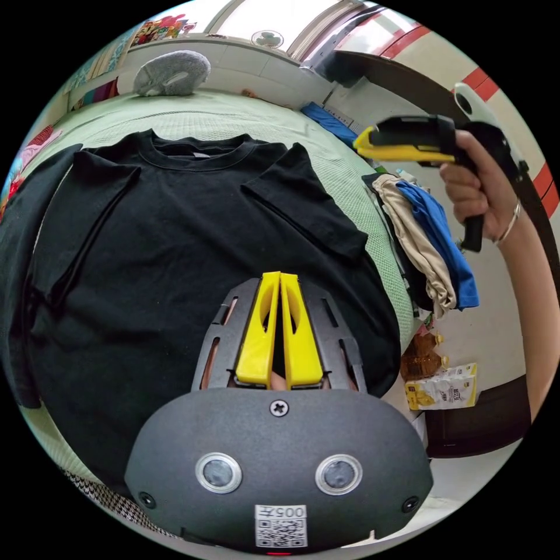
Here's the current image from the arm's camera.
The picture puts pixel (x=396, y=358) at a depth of 21.6 centimeters.
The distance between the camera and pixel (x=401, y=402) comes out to 91.2 centimeters.
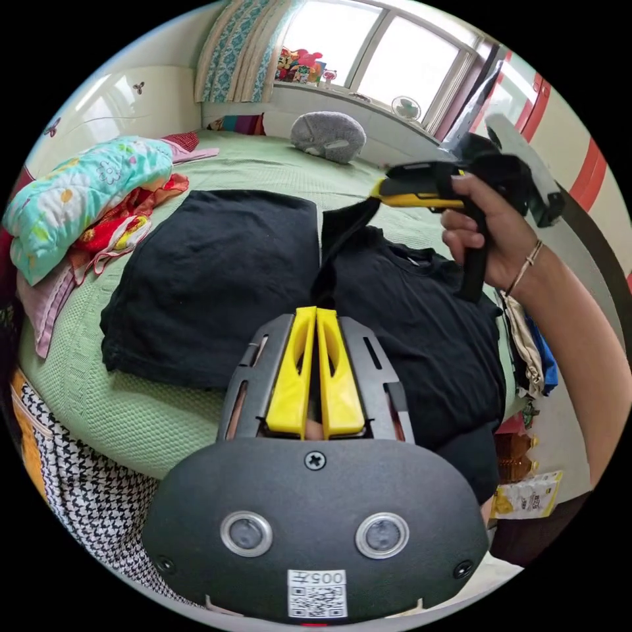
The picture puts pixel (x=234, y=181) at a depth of 47.7 centimeters.
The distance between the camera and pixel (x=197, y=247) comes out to 25.0 centimeters.
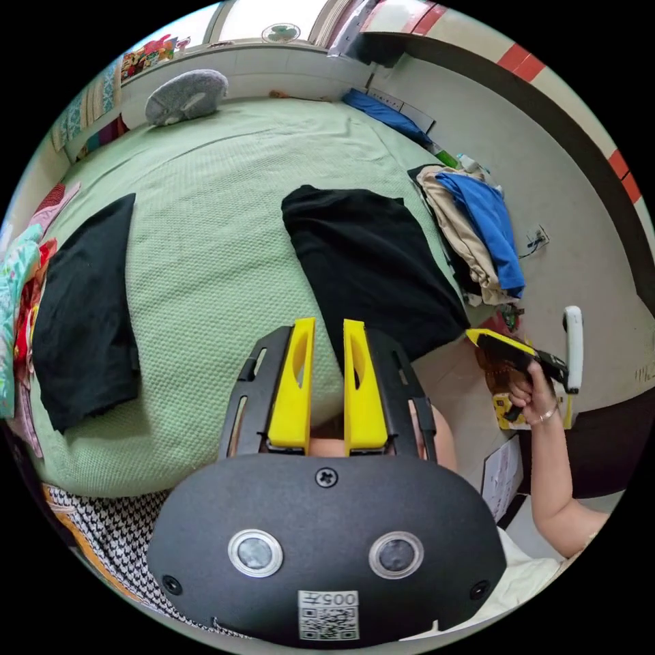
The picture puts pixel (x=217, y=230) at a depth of 28.9 centimeters.
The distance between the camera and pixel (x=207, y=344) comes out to 24.6 centimeters.
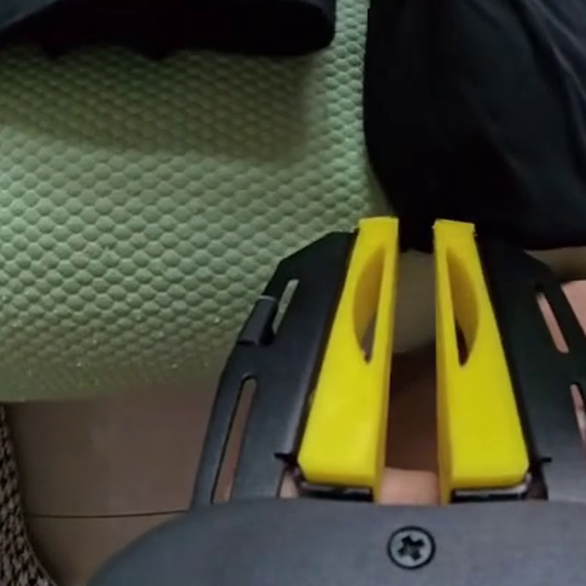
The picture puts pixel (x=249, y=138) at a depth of 19.7 centimeters.
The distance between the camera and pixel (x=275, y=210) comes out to 20.1 centimeters.
